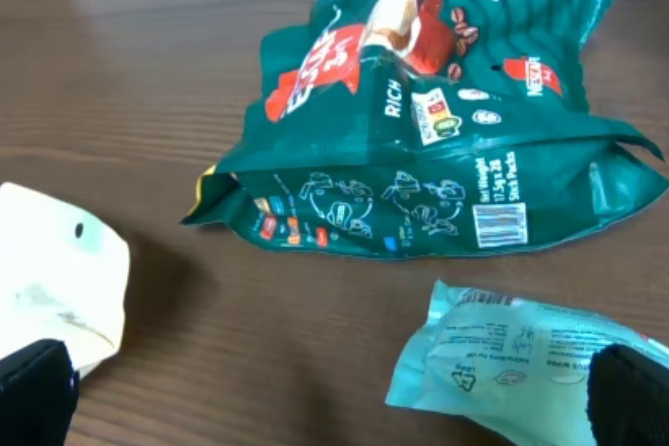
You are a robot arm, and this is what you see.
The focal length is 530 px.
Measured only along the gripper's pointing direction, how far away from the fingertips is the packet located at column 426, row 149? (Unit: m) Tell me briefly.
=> Around 0.144m forward.
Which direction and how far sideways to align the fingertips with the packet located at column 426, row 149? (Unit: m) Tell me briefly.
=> 0.043m to the right, approximately.
